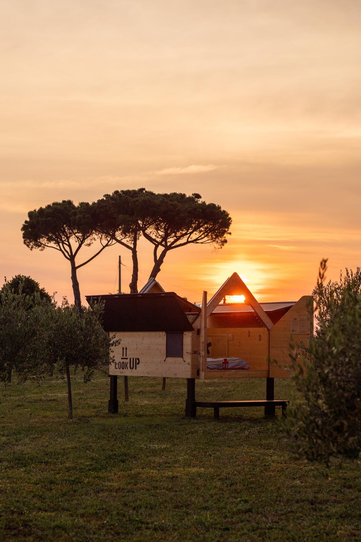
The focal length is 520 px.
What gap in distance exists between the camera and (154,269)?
60906mm

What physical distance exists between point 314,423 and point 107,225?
57.7 meters

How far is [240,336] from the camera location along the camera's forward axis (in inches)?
1133

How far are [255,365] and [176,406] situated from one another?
5727 mm

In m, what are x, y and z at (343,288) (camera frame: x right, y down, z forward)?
(3.89, 0.41, 12.29)

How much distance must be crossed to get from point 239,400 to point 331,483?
15.8 m

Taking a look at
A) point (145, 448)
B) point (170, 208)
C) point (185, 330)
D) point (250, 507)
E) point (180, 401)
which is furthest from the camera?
point (170, 208)

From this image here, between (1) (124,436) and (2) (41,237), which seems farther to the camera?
(2) (41,237)

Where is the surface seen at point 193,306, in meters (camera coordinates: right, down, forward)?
(0.68, 1.90, 27.22)

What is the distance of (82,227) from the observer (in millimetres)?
63750

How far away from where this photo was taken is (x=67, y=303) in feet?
94.2

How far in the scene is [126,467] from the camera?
1694 centimetres

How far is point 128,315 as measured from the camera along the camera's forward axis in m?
27.4

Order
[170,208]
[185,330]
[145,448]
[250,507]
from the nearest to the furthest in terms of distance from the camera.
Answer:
1. [250,507]
2. [145,448]
3. [185,330]
4. [170,208]

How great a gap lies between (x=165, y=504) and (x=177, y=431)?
9.14m

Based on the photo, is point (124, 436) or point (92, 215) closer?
point (124, 436)

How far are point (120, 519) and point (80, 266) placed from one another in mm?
55373

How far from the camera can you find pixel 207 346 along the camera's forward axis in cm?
2997

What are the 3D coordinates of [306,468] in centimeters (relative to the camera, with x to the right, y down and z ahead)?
(408, 636, 1664)

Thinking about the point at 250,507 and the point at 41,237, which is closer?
the point at 250,507

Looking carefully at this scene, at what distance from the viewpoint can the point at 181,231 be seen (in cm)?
6309

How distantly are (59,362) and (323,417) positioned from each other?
774 inches

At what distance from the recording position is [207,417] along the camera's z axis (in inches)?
1051
